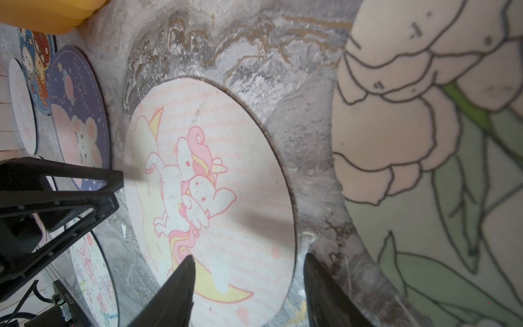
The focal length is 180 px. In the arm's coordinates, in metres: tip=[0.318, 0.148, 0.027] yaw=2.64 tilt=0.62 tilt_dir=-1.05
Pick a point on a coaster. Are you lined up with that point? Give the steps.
Coaster: at (209, 205)
Where the gripper would land if it went straight down: (269, 247)
Offset right in the image ≈ -0.047 m
Offset up in the image ≈ 0.015 m
Image right, in the arm's axes = (cos(yaw), sin(yaw)) = (cos(2.64), sin(2.64)) = (-0.877, 0.481)
Image up, in the arm's axes = (-sin(yaw), cos(yaw)) = (-0.481, -0.877)
Move = offset right * image right + offset up * image up = -0.047 * (-0.877, 0.481) + 0.015 * (-0.481, -0.877) = (0.034, -0.036) m
Target = tip + move = (0.318, 0.148) + (0.034, -0.036) = (0.352, 0.112) m
Length of the move = sqrt(0.034^2 + (-0.036)^2) = 0.050 m
Lined up (within 0.02 m)? 0.050 >= 0.02, so no
